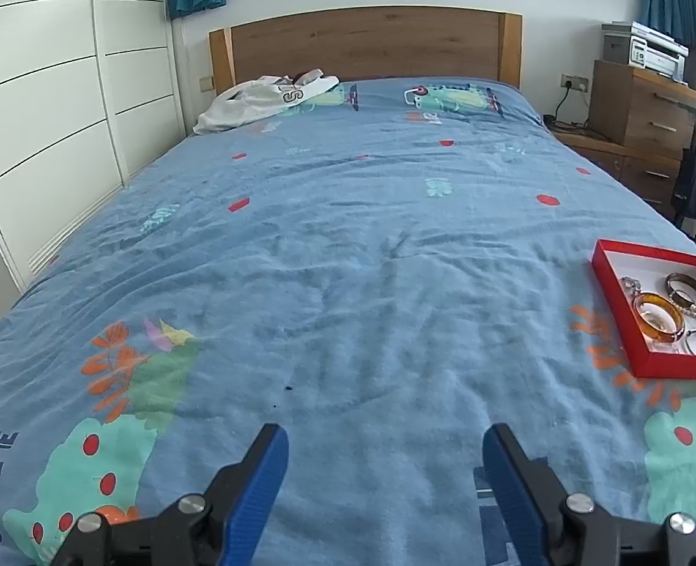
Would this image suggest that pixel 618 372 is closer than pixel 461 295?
Yes

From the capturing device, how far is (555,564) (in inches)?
1.97

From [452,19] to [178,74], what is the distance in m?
1.48

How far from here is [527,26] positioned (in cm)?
144.6

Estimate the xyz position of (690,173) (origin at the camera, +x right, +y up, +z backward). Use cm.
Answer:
(153.7, 58.4, -113.5)

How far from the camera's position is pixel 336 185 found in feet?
2.20

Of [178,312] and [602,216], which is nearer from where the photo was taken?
[178,312]

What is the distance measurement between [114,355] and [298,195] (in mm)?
400

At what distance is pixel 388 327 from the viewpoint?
1.187 feet

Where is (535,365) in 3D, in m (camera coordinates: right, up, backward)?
(0.165, -0.070, -0.296)

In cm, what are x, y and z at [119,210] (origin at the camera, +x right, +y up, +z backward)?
(-55.5, 19.0, -78.1)

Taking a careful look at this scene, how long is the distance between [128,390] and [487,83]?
1688 mm

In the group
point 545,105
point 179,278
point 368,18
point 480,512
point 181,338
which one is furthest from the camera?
point 545,105

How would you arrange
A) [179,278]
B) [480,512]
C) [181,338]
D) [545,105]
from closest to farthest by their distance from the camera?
1. [480,512]
2. [181,338]
3. [179,278]
4. [545,105]

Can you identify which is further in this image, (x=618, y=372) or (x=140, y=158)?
(x=140, y=158)

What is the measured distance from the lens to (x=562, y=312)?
0.35 meters

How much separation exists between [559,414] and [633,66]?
1.89 meters

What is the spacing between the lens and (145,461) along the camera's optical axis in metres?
0.26

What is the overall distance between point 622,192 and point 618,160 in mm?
1081

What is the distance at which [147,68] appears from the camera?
1.49m

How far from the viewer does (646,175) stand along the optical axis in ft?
4.64

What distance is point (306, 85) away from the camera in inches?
55.63

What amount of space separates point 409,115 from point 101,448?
1.28 m
